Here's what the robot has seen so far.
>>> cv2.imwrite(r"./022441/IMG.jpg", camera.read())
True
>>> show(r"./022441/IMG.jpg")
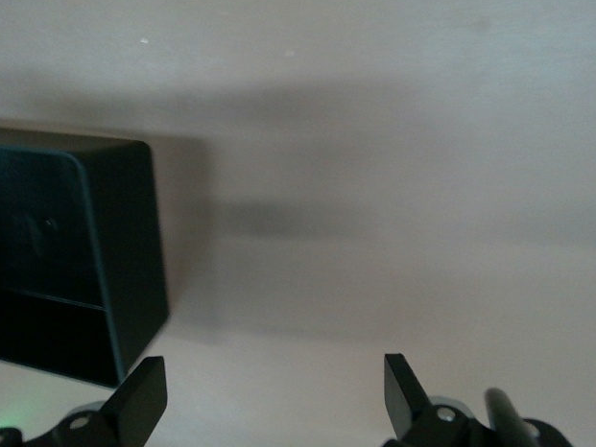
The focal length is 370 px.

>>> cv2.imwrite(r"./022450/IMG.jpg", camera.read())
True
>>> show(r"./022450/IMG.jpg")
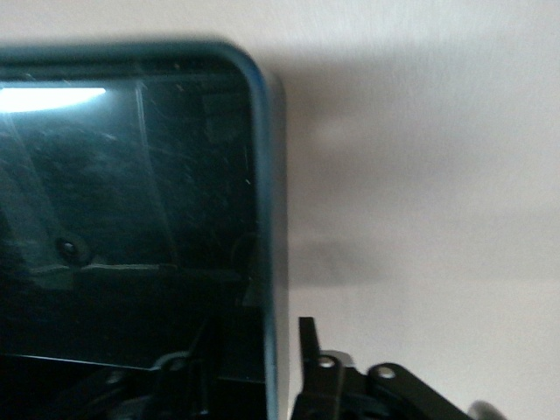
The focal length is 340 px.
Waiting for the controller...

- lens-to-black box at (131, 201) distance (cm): 21.5
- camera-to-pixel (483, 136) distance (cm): 17.2
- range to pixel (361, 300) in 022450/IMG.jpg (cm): 22.2
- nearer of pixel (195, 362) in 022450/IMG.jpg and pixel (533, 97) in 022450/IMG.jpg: pixel (195, 362) in 022450/IMG.jpg
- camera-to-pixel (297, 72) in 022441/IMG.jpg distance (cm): 31.4
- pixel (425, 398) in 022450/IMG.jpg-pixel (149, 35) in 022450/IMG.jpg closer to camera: pixel (425, 398) in 022450/IMG.jpg
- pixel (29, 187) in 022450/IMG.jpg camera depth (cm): 22.1
